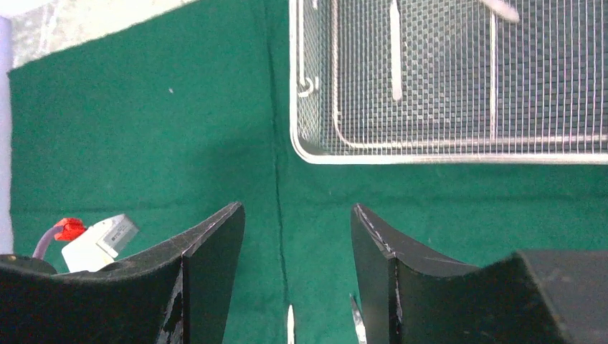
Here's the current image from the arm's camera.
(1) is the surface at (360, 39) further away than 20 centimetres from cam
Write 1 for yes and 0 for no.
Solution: 1
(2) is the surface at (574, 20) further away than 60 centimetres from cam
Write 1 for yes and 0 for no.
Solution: 0
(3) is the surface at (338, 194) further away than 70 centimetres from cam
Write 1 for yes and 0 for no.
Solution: 0
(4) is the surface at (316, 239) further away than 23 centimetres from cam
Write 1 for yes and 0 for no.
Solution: 1
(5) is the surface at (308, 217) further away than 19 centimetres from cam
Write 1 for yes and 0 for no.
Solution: 1
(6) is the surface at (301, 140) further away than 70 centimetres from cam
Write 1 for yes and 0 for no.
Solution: 0
